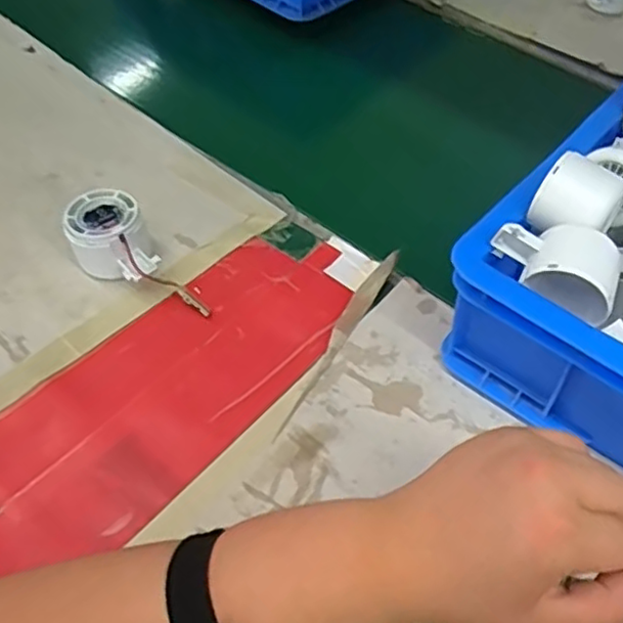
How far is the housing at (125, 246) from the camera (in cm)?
51.8
